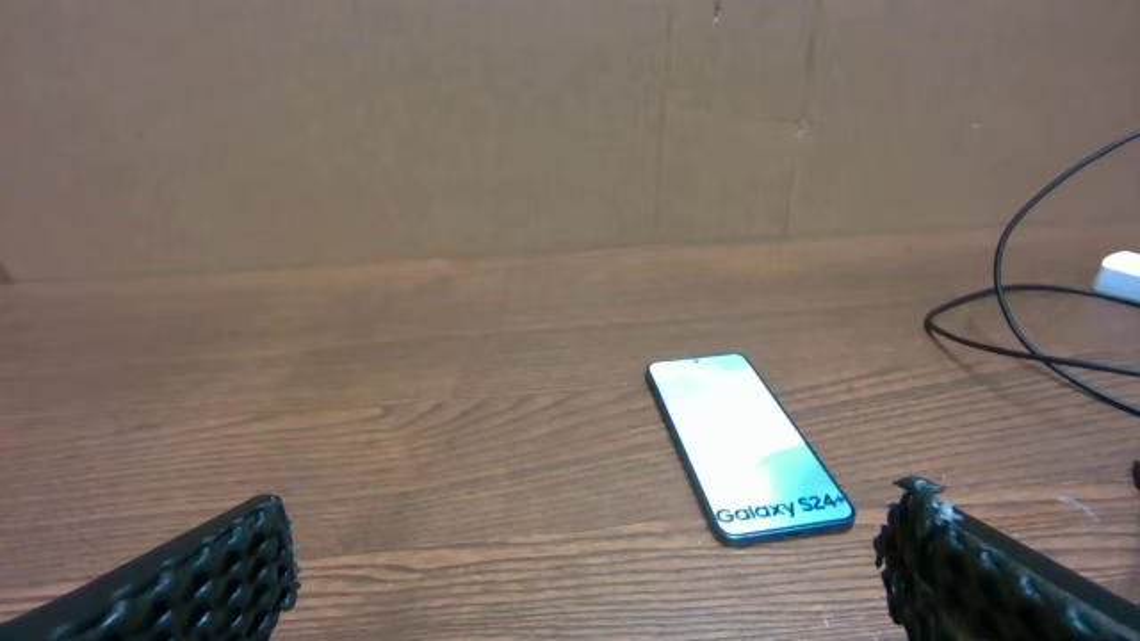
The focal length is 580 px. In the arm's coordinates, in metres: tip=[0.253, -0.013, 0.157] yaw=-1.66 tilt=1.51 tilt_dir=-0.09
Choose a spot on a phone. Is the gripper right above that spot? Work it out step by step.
Phone: pixel (766, 486)
Spot straight below the gripper: below the image
Offset right in the image ≈ 0.108 m
Offset up in the image ≈ 0.164 m
Image right, in the arm's axes = (cos(yaw), sin(yaw)) = (cos(-1.66), sin(-1.66)) = (-0.089, -0.996)
Image up, in the arm's axes = (-sin(yaw), cos(yaw)) = (0.996, -0.089)
Move = offset right · image right + offset up · image up = 0.108 · (-0.089, -0.996) + 0.164 · (0.996, -0.089) = (0.154, -0.122) m
Target = tip + move = (0.253, -0.013) + (0.154, -0.122) = (0.407, -0.135) m
Length of the move = √(0.154² + (-0.122)²) = 0.196 m
Lined up (within 0.02 m)? 0.196 ≥ 0.02, so no
